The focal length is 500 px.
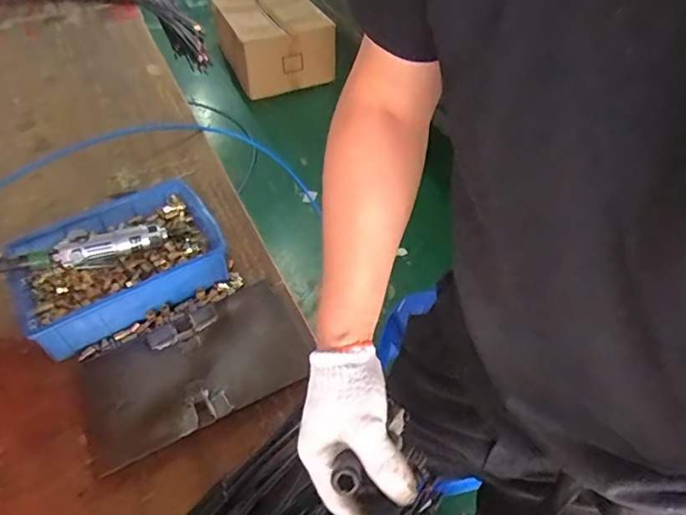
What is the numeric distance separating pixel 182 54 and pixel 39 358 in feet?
5.653

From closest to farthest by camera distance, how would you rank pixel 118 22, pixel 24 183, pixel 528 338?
pixel 528 338 → pixel 24 183 → pixel 118 22

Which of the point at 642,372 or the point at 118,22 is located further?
the point at 118,22

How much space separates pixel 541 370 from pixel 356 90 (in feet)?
0.904

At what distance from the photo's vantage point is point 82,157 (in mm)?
967

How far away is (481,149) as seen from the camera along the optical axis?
1.067ft

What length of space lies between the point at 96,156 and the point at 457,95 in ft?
2.876

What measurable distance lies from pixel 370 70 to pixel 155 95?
970 mm

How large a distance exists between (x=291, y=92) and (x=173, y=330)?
209.6 cm

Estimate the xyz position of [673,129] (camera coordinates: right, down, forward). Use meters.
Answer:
(0.142, -0.055, 0.224)

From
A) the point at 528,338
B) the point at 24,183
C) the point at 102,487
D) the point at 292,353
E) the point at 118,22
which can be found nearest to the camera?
the point at 528,338

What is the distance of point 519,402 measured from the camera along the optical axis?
40.9 centimetres

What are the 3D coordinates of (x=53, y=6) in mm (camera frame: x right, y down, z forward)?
(-963, -834, 1630)

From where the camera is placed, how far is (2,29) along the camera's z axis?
148.0cm

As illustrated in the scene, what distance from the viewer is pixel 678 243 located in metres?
0.245

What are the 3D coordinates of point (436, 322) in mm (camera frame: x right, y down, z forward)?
(117, 82, 639)

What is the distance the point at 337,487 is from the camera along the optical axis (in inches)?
14.86

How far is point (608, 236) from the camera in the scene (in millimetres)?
273

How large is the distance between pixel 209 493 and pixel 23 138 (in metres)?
0.969

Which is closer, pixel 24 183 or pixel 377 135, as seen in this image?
pixel 377 135

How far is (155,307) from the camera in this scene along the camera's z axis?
2.402 ft

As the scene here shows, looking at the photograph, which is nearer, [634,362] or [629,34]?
[629,34]

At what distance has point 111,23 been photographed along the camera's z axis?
153.1 centimetres
